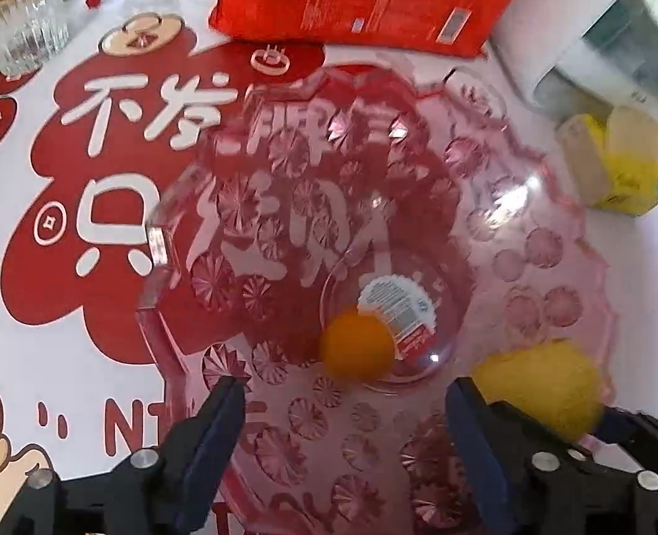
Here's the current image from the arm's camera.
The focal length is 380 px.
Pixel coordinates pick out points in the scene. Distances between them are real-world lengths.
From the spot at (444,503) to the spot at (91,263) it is 235 mm.
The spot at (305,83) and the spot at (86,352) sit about 193 mm from each other.
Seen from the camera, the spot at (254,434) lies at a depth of 144 mm.
